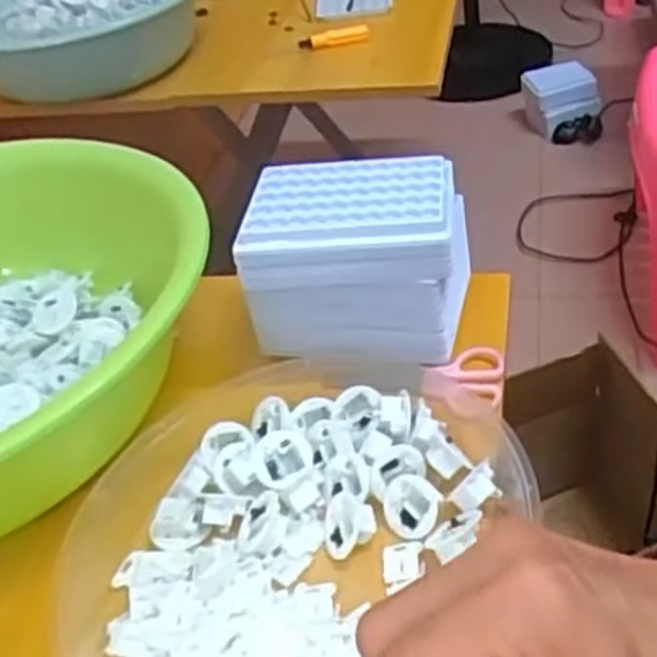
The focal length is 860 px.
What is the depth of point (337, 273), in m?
0.513
